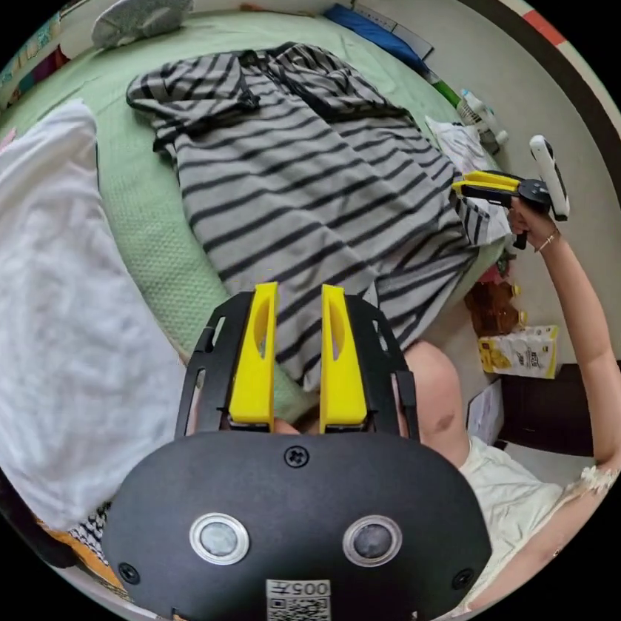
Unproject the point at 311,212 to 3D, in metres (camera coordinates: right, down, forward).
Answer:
(0.002, -0.149, 0.293)

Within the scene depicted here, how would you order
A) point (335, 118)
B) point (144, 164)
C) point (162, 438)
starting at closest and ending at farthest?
point (162, 438), point (144, 164), point (335, 118)

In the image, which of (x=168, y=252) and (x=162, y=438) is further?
(x=168, y=252)

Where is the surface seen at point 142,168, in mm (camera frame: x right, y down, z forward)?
(-257, -215, 204)

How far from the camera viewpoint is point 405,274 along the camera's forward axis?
0.338 meters

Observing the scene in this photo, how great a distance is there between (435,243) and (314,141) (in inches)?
11.49

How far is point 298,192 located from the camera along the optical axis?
28.8 cm

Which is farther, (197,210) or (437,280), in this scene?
(437,280)

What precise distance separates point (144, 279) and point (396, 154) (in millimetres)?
502

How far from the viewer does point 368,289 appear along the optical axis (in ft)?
1.022

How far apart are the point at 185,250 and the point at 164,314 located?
9.0cm

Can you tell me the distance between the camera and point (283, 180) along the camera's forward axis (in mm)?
278

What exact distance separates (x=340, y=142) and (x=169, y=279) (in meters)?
0.358

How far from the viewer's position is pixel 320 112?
290 mm

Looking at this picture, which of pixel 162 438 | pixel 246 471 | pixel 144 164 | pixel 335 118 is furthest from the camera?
pixel 335 118

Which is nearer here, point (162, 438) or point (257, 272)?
point (162, 438)

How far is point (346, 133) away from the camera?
0.313m

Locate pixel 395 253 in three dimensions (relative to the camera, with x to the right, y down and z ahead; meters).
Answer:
(0.145, -0.095, 0.328)

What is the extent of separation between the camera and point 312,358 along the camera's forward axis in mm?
266

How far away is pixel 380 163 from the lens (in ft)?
1.077

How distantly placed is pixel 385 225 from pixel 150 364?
38.7 centimetres

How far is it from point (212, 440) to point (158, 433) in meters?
0.198

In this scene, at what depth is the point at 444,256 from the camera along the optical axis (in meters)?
0.365
